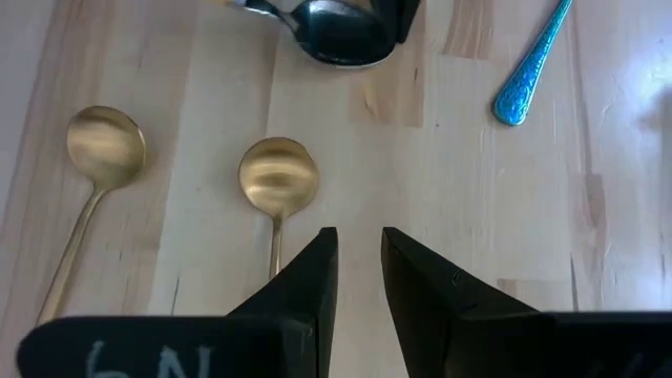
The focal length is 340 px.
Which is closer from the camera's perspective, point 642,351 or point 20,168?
point 642,351

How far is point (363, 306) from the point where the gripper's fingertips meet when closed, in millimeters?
77

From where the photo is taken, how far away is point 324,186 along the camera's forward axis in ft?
0.597

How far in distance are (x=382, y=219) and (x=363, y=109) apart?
2.45 inches

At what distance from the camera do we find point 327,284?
69 mm

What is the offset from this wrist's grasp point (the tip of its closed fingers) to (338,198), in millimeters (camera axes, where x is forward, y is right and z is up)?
(72, -8, 12)

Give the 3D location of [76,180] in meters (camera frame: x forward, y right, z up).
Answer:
(0.169, -0.128, 0.003)

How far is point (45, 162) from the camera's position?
16.9 cm

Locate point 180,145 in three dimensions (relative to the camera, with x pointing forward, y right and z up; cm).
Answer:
(17.8, -8.0, 2.1)

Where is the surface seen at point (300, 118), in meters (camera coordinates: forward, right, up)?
(0.187, -0.018, 0.037)

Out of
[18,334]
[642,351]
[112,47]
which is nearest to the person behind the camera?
[642,351]

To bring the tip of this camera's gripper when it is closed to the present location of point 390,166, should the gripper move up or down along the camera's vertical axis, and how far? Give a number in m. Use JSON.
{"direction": "up", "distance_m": 0.029}

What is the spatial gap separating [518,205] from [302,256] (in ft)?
0.510

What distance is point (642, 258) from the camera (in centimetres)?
19.3

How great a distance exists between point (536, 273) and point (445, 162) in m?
0.078

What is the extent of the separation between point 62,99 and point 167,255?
99mm

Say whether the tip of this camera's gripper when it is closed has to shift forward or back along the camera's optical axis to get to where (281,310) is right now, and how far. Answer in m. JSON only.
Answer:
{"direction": "back", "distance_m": 0.050}

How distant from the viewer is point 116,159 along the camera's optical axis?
0.162 m

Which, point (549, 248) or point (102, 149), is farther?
point (549, 248)

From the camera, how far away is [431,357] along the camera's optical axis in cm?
7.2

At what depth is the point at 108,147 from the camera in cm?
16.0

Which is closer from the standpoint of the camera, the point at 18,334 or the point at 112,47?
the point at 18,334

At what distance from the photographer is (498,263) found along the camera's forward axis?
18.4 cm

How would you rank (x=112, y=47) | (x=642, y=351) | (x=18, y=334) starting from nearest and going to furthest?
(x=642, y=351) < (x=18, y=334) < (x=112, y=47)

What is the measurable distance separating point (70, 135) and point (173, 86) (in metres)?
0.054

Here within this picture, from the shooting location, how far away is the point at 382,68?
7.79 inches

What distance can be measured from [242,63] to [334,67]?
52mm
